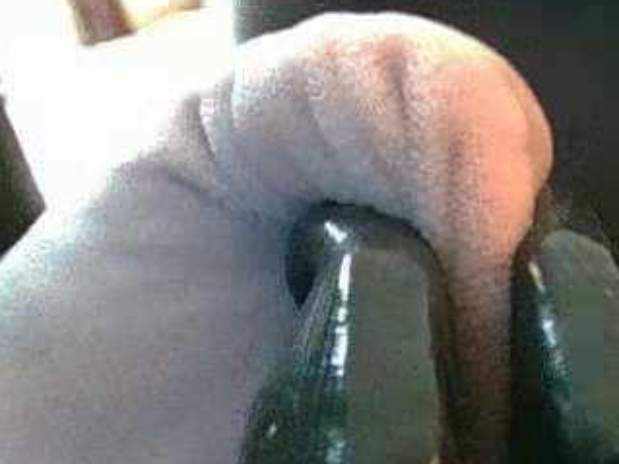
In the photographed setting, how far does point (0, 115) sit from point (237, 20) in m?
0.548

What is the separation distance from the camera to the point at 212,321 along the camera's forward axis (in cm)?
10.6

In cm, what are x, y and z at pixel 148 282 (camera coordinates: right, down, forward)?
(-2.1, 0.6, 10.7)

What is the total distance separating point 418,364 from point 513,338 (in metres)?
0.014

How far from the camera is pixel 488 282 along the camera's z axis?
2.97 inches

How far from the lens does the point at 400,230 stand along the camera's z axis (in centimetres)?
8.1

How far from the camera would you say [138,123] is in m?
0.106

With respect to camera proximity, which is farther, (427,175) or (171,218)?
(171,218)

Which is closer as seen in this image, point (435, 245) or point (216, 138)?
point (435, 245)

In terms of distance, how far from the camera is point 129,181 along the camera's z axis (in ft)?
0.348

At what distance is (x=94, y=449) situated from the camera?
0.104 metres

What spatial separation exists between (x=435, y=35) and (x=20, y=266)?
6.5 cm

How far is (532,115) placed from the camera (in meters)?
0.085

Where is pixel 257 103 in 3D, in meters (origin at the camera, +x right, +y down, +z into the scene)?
(-0.006, -0.016, 0.095)

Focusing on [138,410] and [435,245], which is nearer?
[435,245]

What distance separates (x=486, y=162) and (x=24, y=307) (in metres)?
0.066

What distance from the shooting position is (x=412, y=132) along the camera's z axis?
0.081 m

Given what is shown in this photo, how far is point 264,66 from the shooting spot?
0.316 ft

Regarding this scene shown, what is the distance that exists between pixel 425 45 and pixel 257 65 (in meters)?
0.023

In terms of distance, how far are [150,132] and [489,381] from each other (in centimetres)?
5.6

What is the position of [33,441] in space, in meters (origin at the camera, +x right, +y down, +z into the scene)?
(-0.036, 0.027, 0.106)
